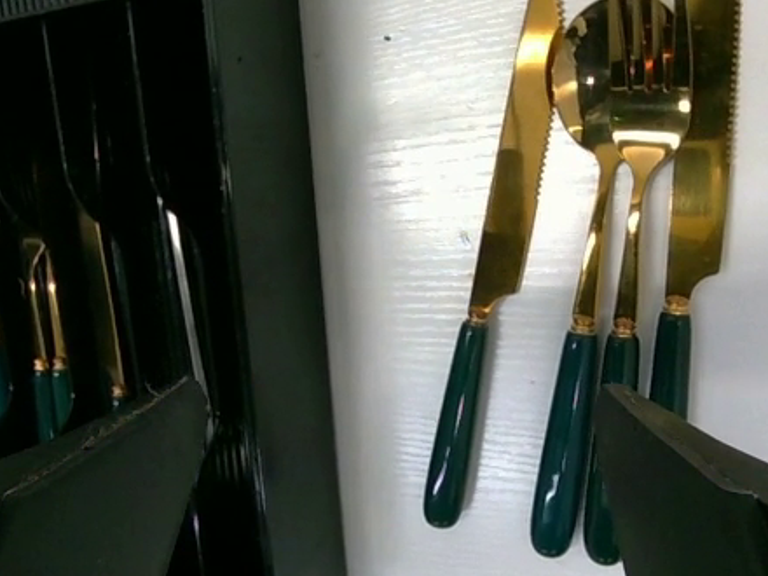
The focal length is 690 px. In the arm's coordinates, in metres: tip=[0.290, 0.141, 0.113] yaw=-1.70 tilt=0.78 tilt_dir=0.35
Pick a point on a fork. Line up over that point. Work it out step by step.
Fork: at (650, 70)
Spot straight below the gripper: (527, 313)
Gap right in the image ≈ 0.037 m
Gap up in the image ≈ 0.077 m
Image right, in the arm's axes = (cos(yaw), sin(yaw)) = (cos(-1.70), sin(-1.70)) = (-0.129, -0.992)
Image up, in the arm's axes = (-sin(yaw), cos(yaw)) = (0.992, -0.129)
Move = gap right × image right + gap up × image up = 0.037 × (-0.129, -0.992) + 0.077 × (0.992, -0.129) = (0.072, -0.047) m
Target = tip + move = (0.290, 0.141) + (0.072, -0.047) = (0.362, 0.094) m
Distance to move = √(0.072² + (-0.047)²) = 0.086 m
Lined up already (within 0.02 m)? 0.086 ≥ 0.02, so no
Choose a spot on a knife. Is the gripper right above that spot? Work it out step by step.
Knife: at (515, 191)
Spot straight below the gripper: (527, 313)
Gap right in the image ≈ -0.004 m
Gap up in the image ≈ 0.042 m
Image right, in the arm's axes = (cos(yaw), sin(yaw)) = (cos(-1.70), sin(-1.70)) = (-0.129, -0.992)
Image up, in the arm's axes = (-sin(yaw), cos(yaw)) = (0.992, -0.129)
Move = gap right × image right + gap up × image up = -0.004 × (-0.129, -0.992) + 0.042 × (0.992, -0.129) = (0.042, -0.001) m
Target = tip + move = (0.290, 0.141) + (0.042, -0.001) = (0.332, 0.140) m
Distance to move = √(0.042² + (-0.001)²) = 0.042 m
Lined up (within 0.02 m)? 0.042 ≥ 0.02, so no
